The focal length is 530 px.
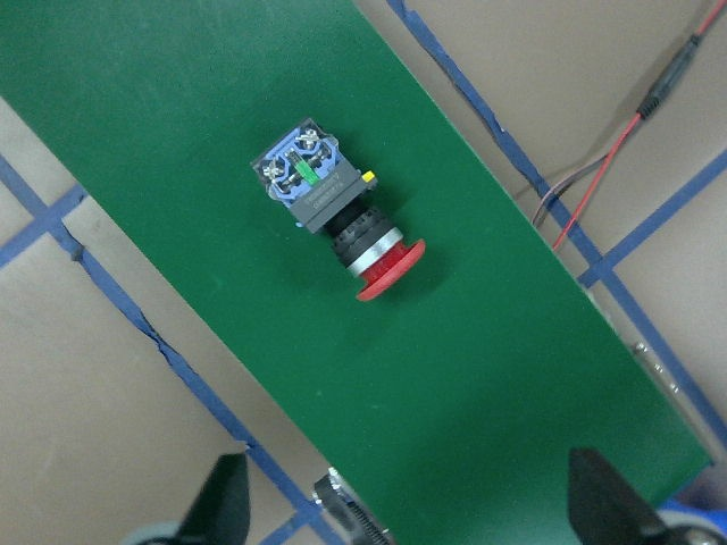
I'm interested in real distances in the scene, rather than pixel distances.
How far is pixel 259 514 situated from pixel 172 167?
0.733 feet

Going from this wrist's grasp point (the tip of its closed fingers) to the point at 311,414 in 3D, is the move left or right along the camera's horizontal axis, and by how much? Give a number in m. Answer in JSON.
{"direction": "left", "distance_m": 0.038}

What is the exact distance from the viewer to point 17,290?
314mm

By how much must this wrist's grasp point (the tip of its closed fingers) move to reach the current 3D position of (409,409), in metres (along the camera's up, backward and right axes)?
(-0.009, -0.098, 0.010)

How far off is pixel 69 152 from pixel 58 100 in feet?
0.078

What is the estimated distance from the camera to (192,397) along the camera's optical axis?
0.326 metres

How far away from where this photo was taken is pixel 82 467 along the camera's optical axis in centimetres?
32.5

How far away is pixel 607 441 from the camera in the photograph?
26.5cm

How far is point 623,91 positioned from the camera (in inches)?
12.76

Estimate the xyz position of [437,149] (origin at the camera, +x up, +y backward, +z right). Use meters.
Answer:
(0.058, -0.248, 0.034)

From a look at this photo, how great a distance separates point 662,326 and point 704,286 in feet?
0.122

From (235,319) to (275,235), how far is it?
4.4 cm

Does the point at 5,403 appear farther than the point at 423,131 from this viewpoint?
Yes

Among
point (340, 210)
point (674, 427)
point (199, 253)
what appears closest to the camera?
point (340, 210)

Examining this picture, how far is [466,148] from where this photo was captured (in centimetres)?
24.8

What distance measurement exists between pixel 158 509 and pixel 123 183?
0.690 feet

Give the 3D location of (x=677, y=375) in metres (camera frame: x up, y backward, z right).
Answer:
(-0.067, -0.342, 0.202)

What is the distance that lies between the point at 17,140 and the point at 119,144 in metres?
0.115

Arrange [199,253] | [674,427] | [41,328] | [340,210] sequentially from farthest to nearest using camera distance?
[41,328] → [674,427] → [199,253] → [340,210]

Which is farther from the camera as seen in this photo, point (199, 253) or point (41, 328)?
point (41, 328)

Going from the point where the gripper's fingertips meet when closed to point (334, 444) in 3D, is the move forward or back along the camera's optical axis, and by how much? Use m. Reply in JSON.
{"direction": "forward", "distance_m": 0.096}

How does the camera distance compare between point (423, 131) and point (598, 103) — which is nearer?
point (423, 131)

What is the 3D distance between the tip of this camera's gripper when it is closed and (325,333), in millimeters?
102

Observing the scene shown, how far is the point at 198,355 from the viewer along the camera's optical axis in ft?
1.064

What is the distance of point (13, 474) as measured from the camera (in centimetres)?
32.2

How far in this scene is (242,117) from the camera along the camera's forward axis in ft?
0.800

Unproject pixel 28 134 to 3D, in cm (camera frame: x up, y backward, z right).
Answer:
(8.1, -30.7, -19.7)
